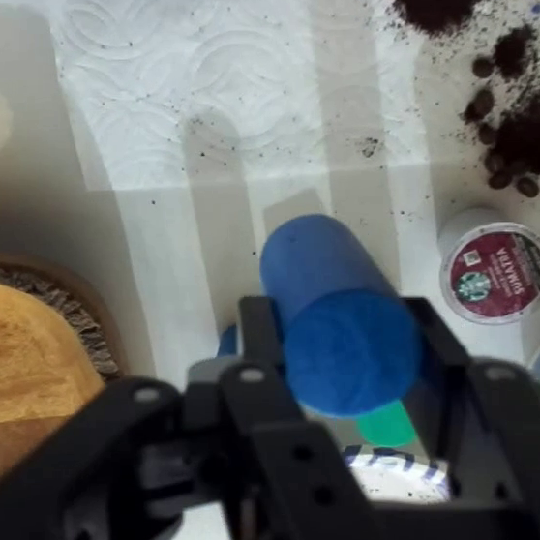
**Suppose a sound pulse were emitted from the camera. Which would it hit later, the blue block located at [343, 332] or the pod?**
the pod

**Which way should a wrist camera swing, right or left, to re-center its view from the pod to the blue block located at [343, 332]?**
left

**If the pod and the blue block located at [343, 332] are sorted by x with reverse=True, which ends up last, the blue block located at [343, 332] or the pod?**
the blue block

**Which wording, farther from or closer to, turns 'the blue block located at [343, 332] is ___ the lens than the pod' into an incorrect statement?**
farther from

